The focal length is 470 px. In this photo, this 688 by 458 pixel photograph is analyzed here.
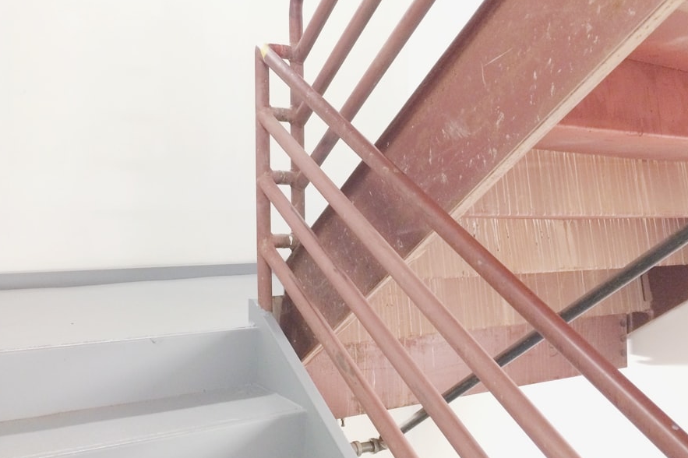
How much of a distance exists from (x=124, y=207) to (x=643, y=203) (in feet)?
6.59

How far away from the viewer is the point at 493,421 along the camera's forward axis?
2327 mm

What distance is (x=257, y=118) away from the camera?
4.17ft

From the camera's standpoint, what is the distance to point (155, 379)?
113 cm

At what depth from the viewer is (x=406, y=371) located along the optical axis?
0.80 metres

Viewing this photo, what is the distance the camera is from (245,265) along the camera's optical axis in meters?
2.39

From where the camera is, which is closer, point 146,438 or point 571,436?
point 146,438

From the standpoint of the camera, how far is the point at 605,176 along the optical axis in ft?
4.02

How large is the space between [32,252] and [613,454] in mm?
2638

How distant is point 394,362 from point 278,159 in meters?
1.75

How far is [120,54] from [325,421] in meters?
1.93

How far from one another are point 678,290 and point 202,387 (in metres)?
1.81

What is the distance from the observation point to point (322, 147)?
3.83ft

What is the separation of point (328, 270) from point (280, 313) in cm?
37

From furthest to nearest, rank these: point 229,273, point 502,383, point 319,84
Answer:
point 229,273 > point 319,84 > point 502,383

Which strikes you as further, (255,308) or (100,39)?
(100,39)

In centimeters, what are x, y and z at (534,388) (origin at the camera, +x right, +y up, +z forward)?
(93, -78, 231)

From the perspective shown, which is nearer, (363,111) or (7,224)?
(7,224)

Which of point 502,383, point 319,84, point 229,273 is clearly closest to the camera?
point 502,383

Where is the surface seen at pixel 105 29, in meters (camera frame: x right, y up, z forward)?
(-1.07, 0.89, 2.11)

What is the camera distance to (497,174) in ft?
2.61

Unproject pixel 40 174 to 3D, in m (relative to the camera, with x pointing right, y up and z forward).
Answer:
(-1.29, 0.23, 2.00)

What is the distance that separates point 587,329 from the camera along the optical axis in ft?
6.62
